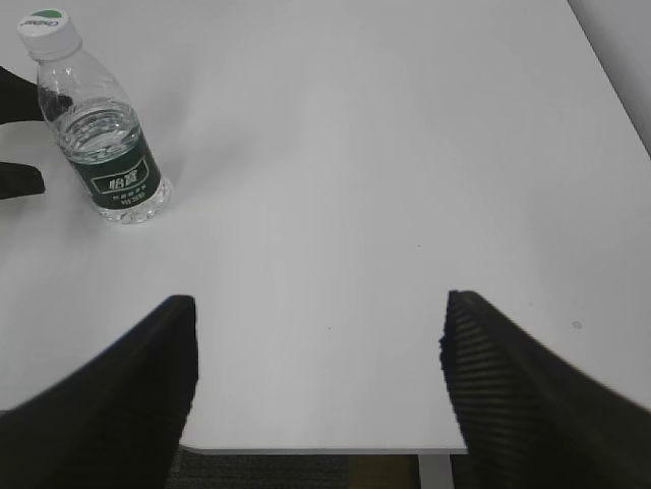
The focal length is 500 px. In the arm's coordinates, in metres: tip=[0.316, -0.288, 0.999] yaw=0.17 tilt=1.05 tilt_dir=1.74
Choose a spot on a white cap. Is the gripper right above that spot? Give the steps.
White cap: at (51, 38)
Spot straight below the gripper: (315, 488)
Offset right in the image ≈ -0.162 m
Offset up in the image ≈ 0.226 m
Image right, in the arm's axes = (cos(yaw), sin(yaw)) = (cos(0.17), sin(0.17)) = (0.986, 0.169)
Image up, in the arm's axes = (-sin(yaw), cos(yaw)) = (-0.169, 0.986)
Move = offset right × image right + offset up × image up = -0.162 × (0.986, 0.169) + 0.226 × (-0.169, 0.986) = (-0.198, 0.195) m
Target = tip + move = (0.316, -0.288) + (-0.198, 0.195) = (0.118, -0.093) m
Distance to move = √((-0.198)² + 0.195²) = 0.278 m
Lined up (within 0.02 m)? 0.278 ≥ 0.02, so no
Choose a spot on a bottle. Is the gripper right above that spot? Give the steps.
Bottle: at (92, 119)
Spot straight below the gripper: (315, 488)
Offset right in the image ≈ -0.156 m
Offset up in the image ≈ 0.219 m
Image right, in the arm's axes = (cos(yaw), sin(yaw)) = (cos(0.17), sin(0.17)) = (0.986, 0.169)
Image up, in the arm's axes = (-sin(yaw), cos(yaw)) = (-0.169, 0.986)
Move = offset right × image right + offset up × image up = -0.156 × (0.986, 0.169) + 0.219 × (-0.169, 0.986) = (-0.191, 0.190) m
Target = tip + move = (0.316, -0.288) + (-0.191, 0.190) = (0.125, -0.098) m
Distance to move = √((-0.191)² + 0.190²) = 0.269 m
Lined up (within 0.02 m)? 0.269 ≥ 0.02, so no
